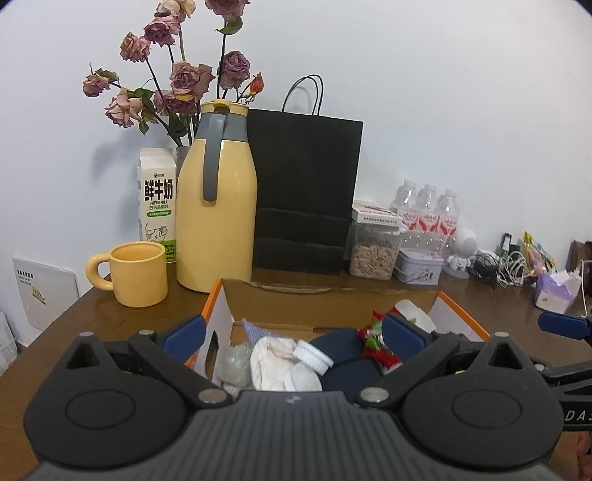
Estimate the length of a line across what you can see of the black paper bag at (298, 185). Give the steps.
Actual size ≈ 33.0 cm
Opposite edges: (289, 270), (306, 114)
Size in the image = sqrt((306 - 289)^2 + (270 - 114)^2) = 157 px
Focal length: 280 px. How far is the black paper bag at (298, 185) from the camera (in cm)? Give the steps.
Depth = focal length * actual size / size in the image = 280 * 33.0 / 157 = 58.9 cm
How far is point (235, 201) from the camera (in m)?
0.42
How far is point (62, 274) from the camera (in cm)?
70.7
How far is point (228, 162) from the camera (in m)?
0.40
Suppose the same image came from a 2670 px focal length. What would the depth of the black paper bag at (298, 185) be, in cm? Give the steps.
Depth = focal length * actual size / size in the image = 2670 * 33.0 / 157 = 561.2 cm
